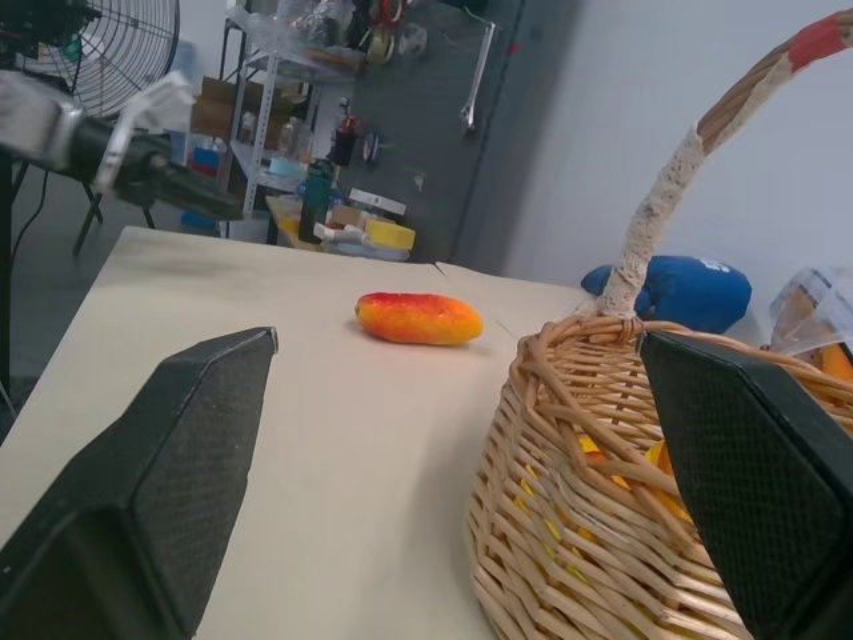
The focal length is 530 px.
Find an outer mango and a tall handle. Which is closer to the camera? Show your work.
Outer mango: pixel (416, 319), depth ≈ 44.0 cm
Tall handle: pixel (828, 36), depth ≈ 19.7 cm
Compare the depths: 19.7 < 44.0
Closer to the camera: tall handle
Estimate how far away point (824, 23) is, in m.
0.20
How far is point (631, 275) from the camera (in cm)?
27.9
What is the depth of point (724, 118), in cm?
22.9
